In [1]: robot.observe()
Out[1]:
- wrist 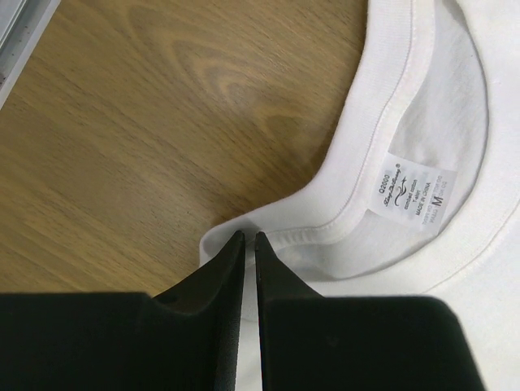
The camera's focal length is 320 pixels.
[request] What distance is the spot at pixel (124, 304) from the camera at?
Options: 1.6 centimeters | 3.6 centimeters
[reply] 3.6 centimeters
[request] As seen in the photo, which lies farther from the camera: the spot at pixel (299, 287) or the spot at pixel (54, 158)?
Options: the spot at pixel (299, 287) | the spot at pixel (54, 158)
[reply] the spot at pixel (54, 158)
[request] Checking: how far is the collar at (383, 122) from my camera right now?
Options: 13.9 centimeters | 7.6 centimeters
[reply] 13.9 centimeters
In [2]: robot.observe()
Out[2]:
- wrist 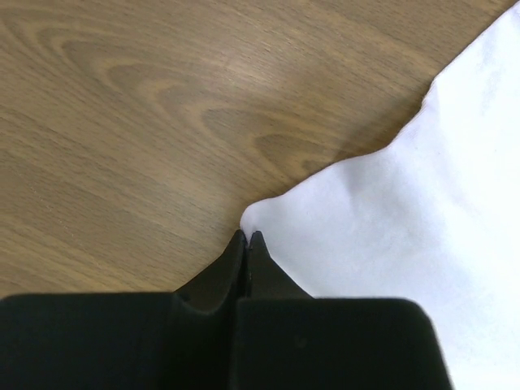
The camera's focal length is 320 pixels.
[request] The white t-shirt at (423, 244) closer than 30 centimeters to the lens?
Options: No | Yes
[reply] Yes
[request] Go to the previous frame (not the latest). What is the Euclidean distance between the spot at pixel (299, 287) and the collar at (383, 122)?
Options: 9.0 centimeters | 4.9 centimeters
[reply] 9.0 centimeters
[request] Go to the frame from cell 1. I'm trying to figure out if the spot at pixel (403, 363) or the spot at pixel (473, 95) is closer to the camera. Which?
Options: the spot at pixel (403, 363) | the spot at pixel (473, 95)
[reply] the spot at pixel (403, 363)
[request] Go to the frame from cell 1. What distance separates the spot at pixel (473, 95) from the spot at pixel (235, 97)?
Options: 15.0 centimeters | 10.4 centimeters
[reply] 10.4 centimeters
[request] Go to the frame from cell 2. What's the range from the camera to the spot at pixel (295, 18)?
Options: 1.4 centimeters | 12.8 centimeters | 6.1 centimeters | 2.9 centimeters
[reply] 12.8 centimeters
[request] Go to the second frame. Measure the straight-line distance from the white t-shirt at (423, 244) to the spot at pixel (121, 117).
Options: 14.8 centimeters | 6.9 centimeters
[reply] 14.8 centimeters
